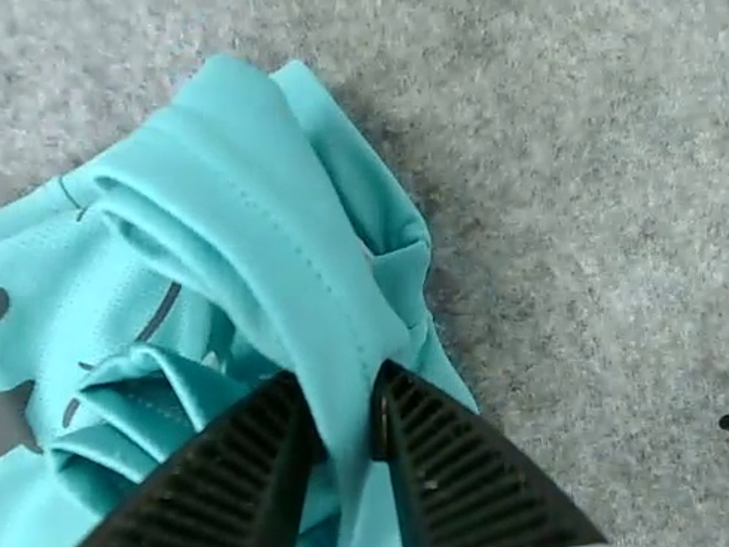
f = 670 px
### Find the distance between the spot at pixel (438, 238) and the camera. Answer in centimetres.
20

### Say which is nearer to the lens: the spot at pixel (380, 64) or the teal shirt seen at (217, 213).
teal shirt seen at (217, 213)

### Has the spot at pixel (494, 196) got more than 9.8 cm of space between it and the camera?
yes

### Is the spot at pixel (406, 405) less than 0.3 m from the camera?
yes

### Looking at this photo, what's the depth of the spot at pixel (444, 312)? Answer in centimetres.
20

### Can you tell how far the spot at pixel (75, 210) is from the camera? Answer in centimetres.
18

